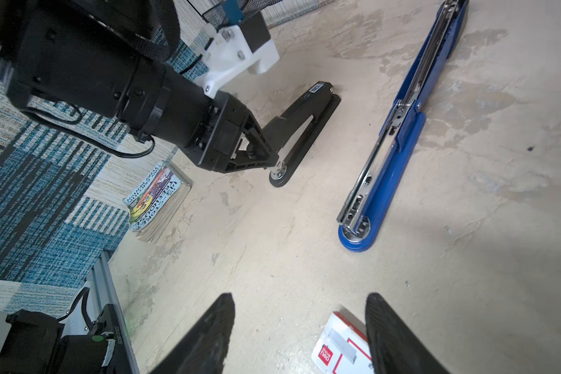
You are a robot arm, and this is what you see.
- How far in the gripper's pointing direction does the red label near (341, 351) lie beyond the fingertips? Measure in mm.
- The approach-axis offset between the TCP and the red label near (341, 351) is 34 millimeters.
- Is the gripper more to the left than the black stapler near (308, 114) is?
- Yes
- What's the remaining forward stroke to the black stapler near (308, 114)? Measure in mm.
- To be level with the black stapler near (308, 114), the gripper must still advance 236 millimeters.
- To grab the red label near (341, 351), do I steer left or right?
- To line up with the red label near (341, 351), the gripper must shift right.
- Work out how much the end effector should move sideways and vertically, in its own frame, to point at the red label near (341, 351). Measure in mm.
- The alignment correction needed for the red label near (341, 351) in the gripper's frame is 34 millimeters right and 97 millimeters down.
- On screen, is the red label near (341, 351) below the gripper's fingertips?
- Yes.
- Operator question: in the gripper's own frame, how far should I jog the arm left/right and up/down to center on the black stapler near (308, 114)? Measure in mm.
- The in-plane displacement from the gripper axis to the black stapler near (308, 114) amounts to 15 millimeters right and 40 millimeters up.
